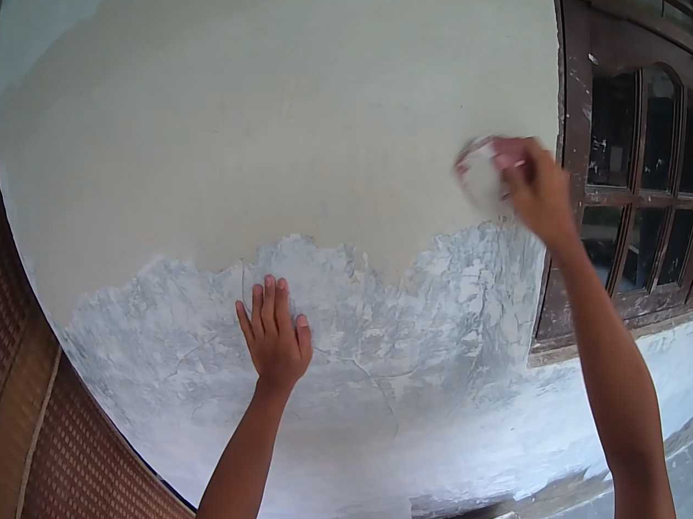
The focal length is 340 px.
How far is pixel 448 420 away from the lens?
58.1cm

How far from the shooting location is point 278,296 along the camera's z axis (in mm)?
441

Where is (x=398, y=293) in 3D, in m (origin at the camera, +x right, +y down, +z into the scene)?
(0.072, 0.047, 0.459)

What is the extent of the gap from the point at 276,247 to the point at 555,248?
0.33 metres

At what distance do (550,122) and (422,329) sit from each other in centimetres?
35.0

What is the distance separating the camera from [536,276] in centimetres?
44.9

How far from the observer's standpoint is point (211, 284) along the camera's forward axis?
1.460 ft

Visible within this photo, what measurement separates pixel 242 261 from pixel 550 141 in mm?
434

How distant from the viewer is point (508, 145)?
1.121ft

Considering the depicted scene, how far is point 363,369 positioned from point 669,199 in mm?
675

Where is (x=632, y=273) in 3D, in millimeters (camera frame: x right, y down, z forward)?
(2788, 69, 2428)

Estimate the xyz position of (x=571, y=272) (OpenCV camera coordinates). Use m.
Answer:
(0.232, 0.009, 0.293)

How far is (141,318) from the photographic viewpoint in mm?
468

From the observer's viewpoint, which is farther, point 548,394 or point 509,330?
point 548,394

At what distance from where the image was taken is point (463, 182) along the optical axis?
0.39 meters

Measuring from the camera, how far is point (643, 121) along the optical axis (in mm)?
366

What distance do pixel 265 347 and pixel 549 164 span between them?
437 mm

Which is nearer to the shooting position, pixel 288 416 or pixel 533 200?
pixel 533 200

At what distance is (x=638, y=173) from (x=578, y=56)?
0.774 ft

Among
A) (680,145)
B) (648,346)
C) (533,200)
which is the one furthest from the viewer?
(648,346)

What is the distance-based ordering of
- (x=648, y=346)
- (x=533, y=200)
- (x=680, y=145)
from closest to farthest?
(x=533, y=200) → (x=680, y=145) → (x=648, y=346)

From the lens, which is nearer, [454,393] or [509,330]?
[509,330]

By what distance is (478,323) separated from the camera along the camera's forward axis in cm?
48.3
